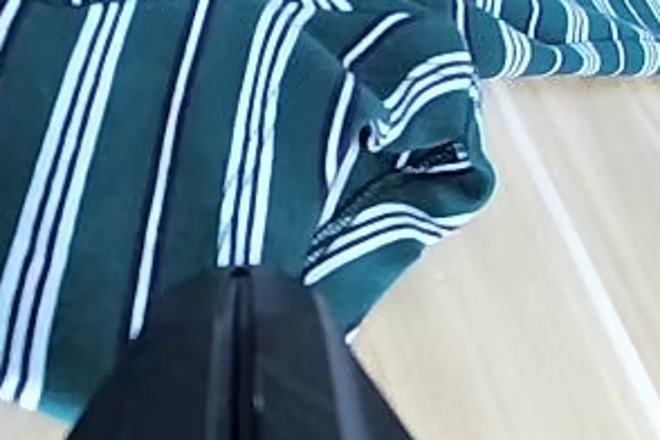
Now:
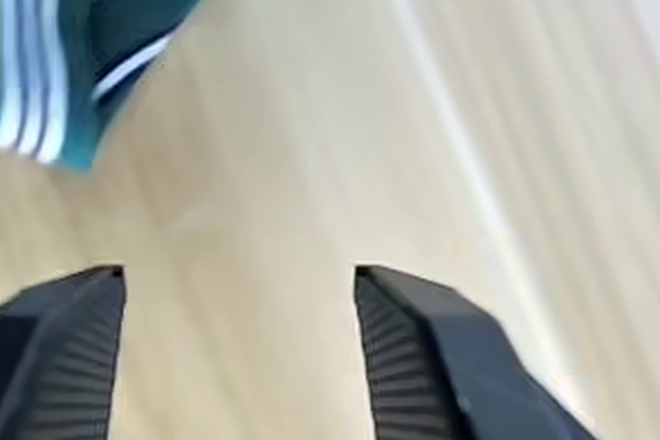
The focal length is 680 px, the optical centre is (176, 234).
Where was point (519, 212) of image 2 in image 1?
out of view
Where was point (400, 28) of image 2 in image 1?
[590, 289]
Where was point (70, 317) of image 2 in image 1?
on the gripper
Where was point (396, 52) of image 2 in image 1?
[588, 317]
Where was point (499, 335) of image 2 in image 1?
on the gripper
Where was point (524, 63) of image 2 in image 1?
out of view
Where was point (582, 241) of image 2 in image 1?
out of view
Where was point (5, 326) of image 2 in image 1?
on the gripper
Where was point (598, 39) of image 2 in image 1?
out of view
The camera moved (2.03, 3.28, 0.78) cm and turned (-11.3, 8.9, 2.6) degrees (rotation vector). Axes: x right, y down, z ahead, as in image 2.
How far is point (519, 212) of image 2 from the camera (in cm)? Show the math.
Same point in image 1: out of view, so can't triangulate
Depth by eye ≈ 21.3 cm
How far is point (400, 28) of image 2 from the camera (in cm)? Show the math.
Same point in image 1: (590, 289)
Lens distortion: small
With the camera's turn undone = (590, 289) rotated by (11.3, -8.9, -2.6) degrees = (457, 140)
Disparity in y = 140 − 28 = 112 px
Pixels from centre = 140 − 234 = -94 px
Depth = (focal length × move down − pixels from centre × move ahead) / disparity = (680 × 3.28 − (-94) × 0.78) / 112 = (2230.4 − (-73.32)) / 112 = 2303.72 / 112 = 20.6 cm
